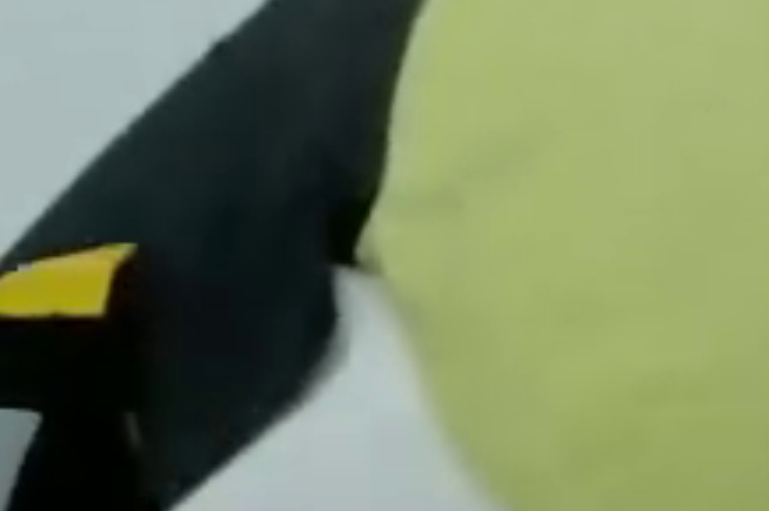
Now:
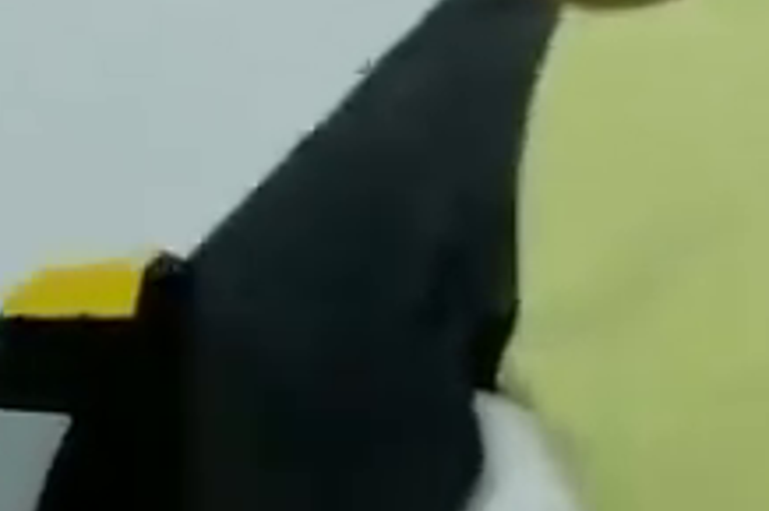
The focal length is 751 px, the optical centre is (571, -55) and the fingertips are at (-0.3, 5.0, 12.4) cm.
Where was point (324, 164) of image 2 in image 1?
[230, 65]
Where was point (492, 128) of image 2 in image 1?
[377, 37]
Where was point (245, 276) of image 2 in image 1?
[148, 162]
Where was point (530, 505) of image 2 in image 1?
[376, 366]
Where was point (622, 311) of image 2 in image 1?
[481, 203]
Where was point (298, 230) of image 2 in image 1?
[200, 122]
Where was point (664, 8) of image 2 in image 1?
out of view
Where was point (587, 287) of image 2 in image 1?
[449, 179]
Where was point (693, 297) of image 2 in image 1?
[544, 193]
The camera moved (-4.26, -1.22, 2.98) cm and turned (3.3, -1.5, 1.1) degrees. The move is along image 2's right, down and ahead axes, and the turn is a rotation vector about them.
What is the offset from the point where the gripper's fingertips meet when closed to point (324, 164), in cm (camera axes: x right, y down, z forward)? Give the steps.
Match in image 1: (230, 65)
Lens distortion: too large to triangulate
Depth by eye: about 26.7 cm
Right of the camera: about -9.4 cm
Down from the camera: about 8.3 cm
From the fingertips = (right, down, depth) - fingertips = (-9.4, 8.3, 26.7) - (-0.3, 5.0, 12.4) = (-9.1, 3.3, 14.3) cm
Between the fingers? no
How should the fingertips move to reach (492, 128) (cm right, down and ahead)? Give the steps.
Match in image 1: (377, 37)
Lens distortion: small
With the camera's turn undone = (377, 37) rotated by (-3.3, 1.5, -1.1) degrees = (398, 84)
Disparity in x = 398 - 492 = -94 px
Pixels from centre = 398 - 571 = -173 px
Depth = (focal length * move right - pixels from centre * move ahead) / disparity = (751 * (-4.26) - (-173) * 2.98) / (-94) = (-3199.26 - (-515.54)) / (-94) = -2683.72 / (-94) = 28.6 cm
Right of the camera: about -3.1 cm
Down from the camera: about 7.1 cm
From the fingertips = (right, down, depth) - fingertips = (-3.1, 7.1, 28.6) - (-0.3, 5.0, 12.4) = (-2.8, 2.1, 16.2) cm
Between the fingers? no
